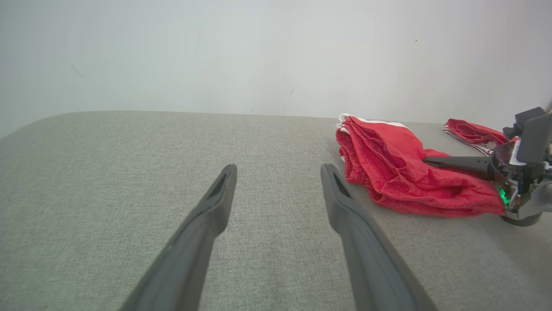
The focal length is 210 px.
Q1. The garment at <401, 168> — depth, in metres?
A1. Estimated at 0.217m.

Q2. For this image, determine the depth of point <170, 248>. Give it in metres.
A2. It's roughly 0.062m from the lens.

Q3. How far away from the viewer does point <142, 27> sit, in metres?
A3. 0.487m from the camera.

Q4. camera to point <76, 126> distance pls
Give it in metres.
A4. I'd say 0.325m.

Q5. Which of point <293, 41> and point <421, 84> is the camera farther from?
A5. Point <421, 84> is further away.

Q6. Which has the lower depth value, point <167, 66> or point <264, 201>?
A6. Point <264, 201> is nearer.

